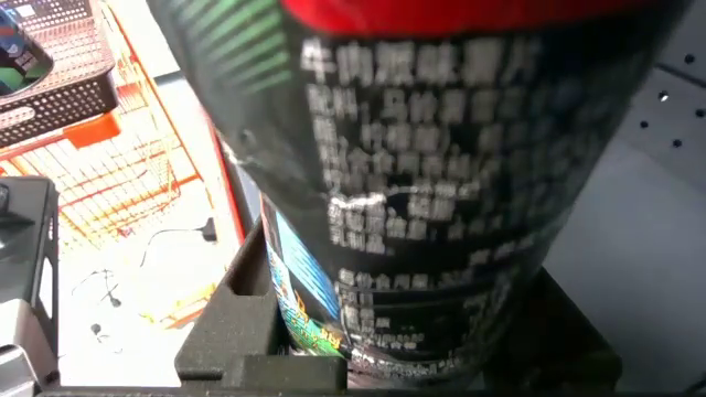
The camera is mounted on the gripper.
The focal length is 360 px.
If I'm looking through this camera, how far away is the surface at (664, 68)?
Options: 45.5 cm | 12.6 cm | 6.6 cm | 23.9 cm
23.9 cm
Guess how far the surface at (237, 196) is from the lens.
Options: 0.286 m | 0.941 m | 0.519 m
0.286 m
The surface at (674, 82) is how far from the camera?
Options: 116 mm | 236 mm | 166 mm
236 mm
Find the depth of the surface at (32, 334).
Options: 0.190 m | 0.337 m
0.337 m
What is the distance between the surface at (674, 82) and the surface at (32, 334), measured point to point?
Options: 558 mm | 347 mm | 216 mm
558 mm
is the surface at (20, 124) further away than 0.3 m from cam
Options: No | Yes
Yes
